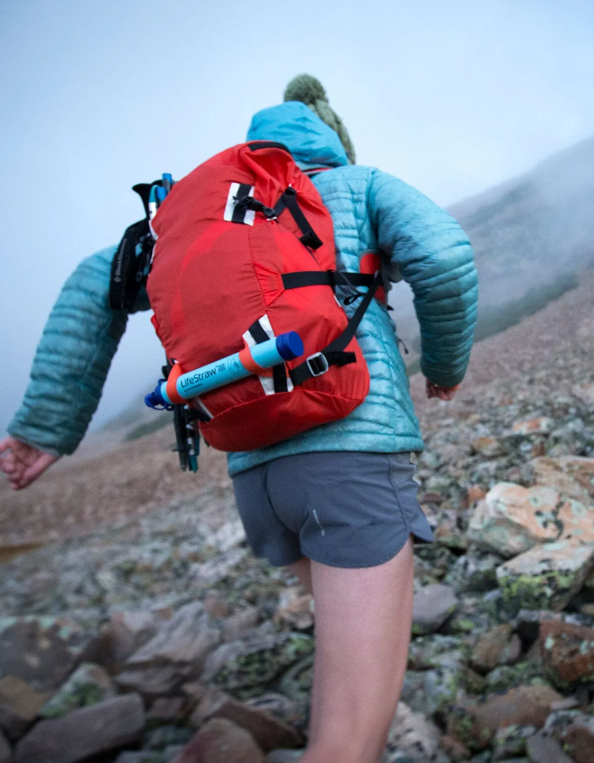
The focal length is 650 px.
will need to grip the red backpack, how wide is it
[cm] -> I'd say 32.9cm.
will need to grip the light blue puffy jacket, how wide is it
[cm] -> I'd say 56.7cm.
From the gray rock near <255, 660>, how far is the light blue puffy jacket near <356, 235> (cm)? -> It's about 104.8cm.
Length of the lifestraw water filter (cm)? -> Approximately 22.9cm.
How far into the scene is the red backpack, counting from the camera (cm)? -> Depth: 89.2cm.
